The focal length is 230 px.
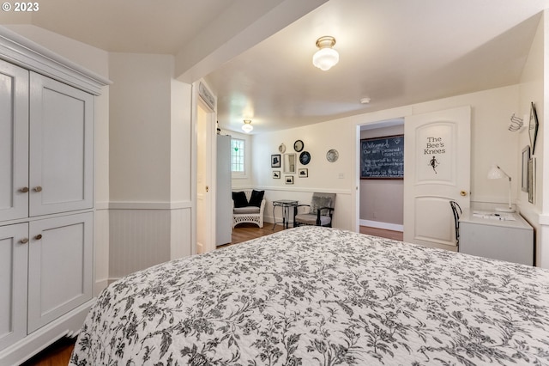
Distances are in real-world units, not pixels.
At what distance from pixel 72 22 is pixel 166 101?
80 centimetres

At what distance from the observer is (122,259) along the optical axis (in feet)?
7.22

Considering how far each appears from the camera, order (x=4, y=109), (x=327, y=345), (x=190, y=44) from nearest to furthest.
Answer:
(x=327, y=345), (x=4, y=109), (x=190, y=44)

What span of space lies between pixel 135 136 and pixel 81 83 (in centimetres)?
64

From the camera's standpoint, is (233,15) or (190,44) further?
(190,44)

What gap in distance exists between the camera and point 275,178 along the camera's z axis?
561 cm

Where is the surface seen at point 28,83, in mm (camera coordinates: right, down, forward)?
(-1398, -563, 1319)

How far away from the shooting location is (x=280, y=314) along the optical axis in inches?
29.2

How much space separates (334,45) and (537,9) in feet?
4.33

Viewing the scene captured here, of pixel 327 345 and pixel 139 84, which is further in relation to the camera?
pixel 139 84

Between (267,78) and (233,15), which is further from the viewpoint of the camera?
(267,78)

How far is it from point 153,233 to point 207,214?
1085 millimetres

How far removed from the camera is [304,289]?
3.02 feet

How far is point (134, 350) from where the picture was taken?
2.19ft

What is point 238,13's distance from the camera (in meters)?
1.50

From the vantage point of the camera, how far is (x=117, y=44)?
202 centimetres

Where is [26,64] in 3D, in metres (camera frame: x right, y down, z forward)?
(-1.38, -0.66, 1.29)

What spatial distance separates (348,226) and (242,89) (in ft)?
9.88

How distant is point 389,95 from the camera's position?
3154 mm

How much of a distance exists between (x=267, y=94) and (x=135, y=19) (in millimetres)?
1680

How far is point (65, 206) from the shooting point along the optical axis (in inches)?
60.5

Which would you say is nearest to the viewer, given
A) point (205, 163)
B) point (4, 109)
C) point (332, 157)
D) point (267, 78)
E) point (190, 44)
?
point (4, 109)

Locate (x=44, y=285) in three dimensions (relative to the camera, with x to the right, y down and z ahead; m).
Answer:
(-1.42, 0.63, 1.43)
